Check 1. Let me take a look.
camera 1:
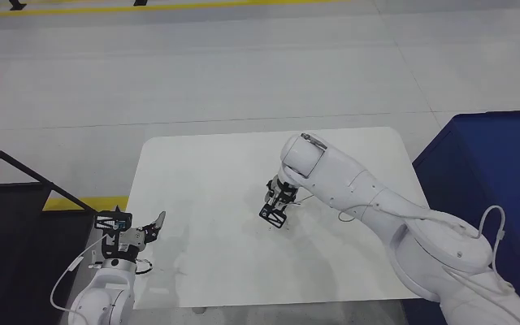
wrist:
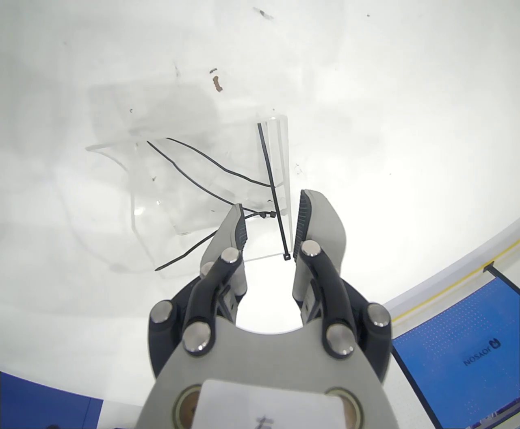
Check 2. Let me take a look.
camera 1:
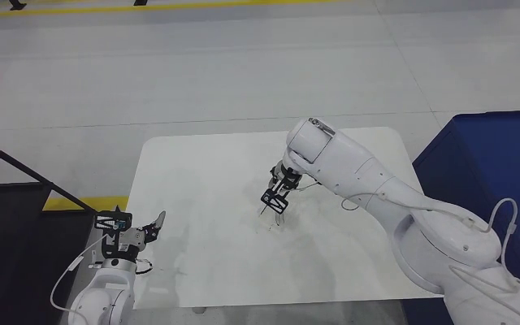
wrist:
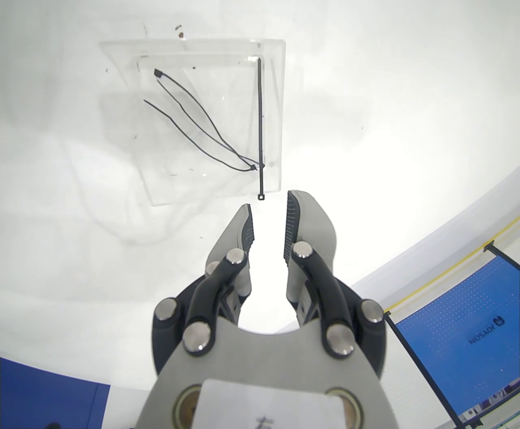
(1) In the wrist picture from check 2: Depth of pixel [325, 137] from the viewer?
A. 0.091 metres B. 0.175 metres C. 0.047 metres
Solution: B
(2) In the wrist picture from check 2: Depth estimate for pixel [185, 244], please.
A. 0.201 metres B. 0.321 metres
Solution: A
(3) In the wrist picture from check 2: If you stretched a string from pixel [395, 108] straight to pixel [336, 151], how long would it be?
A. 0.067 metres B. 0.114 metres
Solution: A
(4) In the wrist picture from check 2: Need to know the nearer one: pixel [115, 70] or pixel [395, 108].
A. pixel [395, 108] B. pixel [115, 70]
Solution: B
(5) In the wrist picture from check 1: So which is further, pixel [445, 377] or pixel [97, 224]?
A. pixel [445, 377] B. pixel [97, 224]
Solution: A
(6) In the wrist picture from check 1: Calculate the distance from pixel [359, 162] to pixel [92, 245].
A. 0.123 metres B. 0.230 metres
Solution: B
